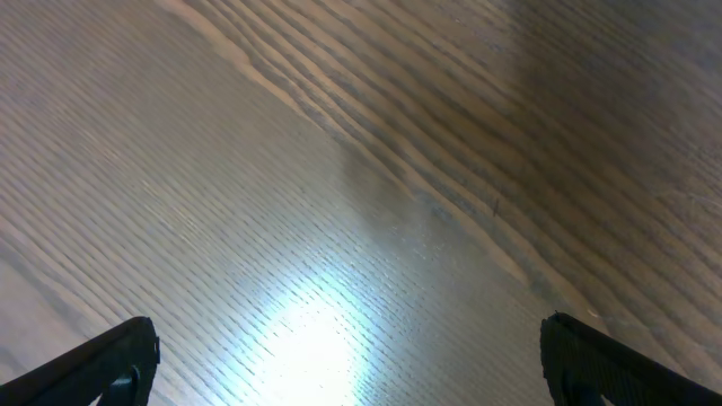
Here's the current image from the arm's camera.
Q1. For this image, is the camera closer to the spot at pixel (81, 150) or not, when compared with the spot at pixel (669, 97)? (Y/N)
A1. N

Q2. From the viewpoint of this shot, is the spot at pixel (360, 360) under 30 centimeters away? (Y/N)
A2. Y

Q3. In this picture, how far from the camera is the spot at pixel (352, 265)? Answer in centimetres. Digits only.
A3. 20.9

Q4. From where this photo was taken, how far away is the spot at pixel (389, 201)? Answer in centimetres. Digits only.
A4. 20.6

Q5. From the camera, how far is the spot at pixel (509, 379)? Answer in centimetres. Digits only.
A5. 20.1

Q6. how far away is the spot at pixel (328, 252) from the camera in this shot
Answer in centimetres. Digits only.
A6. 21.1

